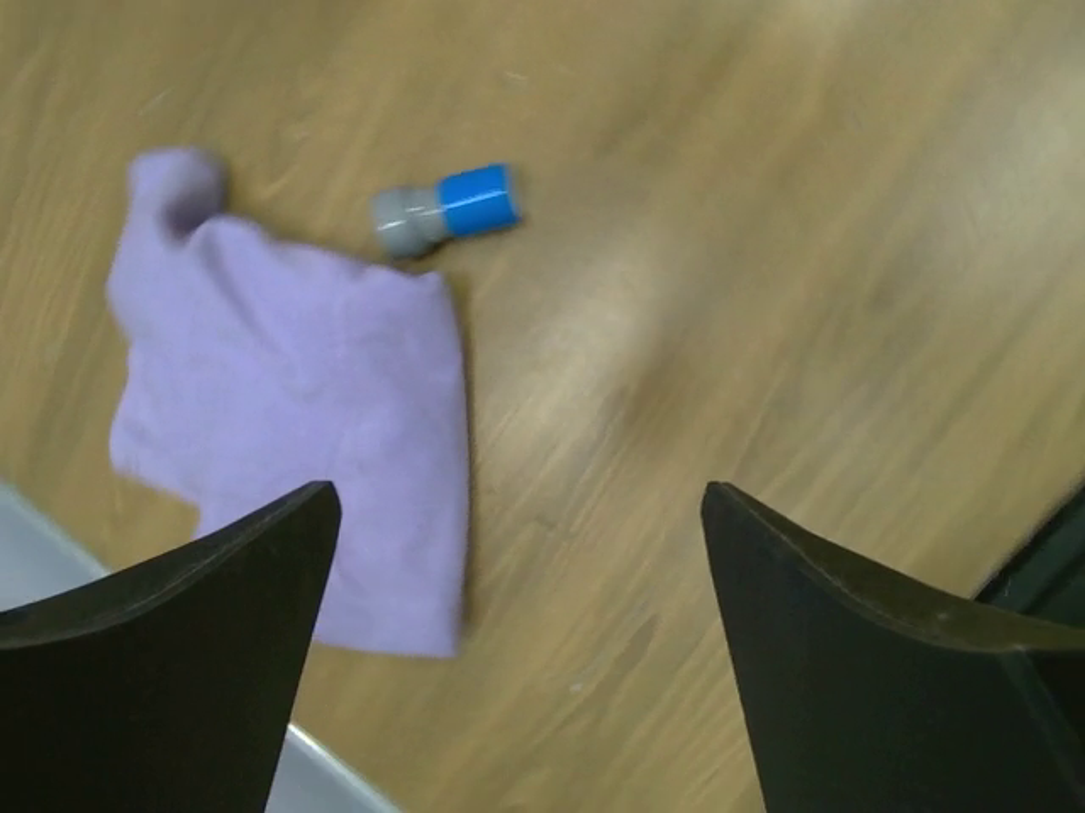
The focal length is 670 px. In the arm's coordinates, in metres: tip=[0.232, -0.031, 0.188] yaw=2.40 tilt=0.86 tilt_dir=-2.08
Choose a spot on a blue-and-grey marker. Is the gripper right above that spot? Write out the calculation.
Blue-and-grey marker: at (472, 202)
Where the gripper would land: (628, 438)
Error right in the picture ≈ -0.064 m
Error up in the picture ≈ 0.107 m
Picture right, in the arm's axes = (cos(yaw), sin(yaw)) = (cos(2.40), sin(2.40)) = (-0.737, 0.675)
Picture up, in the arm's axes = (-sin(yaw), cos(yaw)) = (-0.675, -0.737)
Move = error right × picture right + error up × picture up = -0.064 × (-0.737, 0.675) + 0.107 × (-0.675, -0.737) = (-0.025, -0.122) m
Target = tip + move = (0.232, -0.031) + (-0.025, -0.122) = (0.207, -0.153) m
Distance to move = √((-0.025)² + (-0.122)²) = 0.125 m
Lined up (within 0.02 m)? 0.125 ≥ 0.02, so no
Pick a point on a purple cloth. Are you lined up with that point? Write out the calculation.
Purple cloth: at (292, 365)
Where the gripper would land: (628, 438)
Error right in the picture ≈ -0.152 m
Error up in the picture ≈ 0.036 m
Picture right, in the arm's axes = (cos(yaw), sin(yaw)) = (cos(2.40), sin(2.40)) = (-0.737, 0.675)
Picture up, in the arm's axes = (-sin(yaw), cos(yaw)) = (-0.675, -0.737)
Move = error right × picture right + error up × picture up = -0.152 × (-0.737, 0.675) + 0.036 × (-0.675, -0.737) = (0.088, -0.129) m
Target = tip + move = (0.232, -0.031) + (0.088, -0.129) = (0.320, -0.160) m
Distance to move = √(0.088² + (-0.129)²) = 0.156 m
Lined up (within 0.02 m)? 0.156 ≥ 0.02, so no
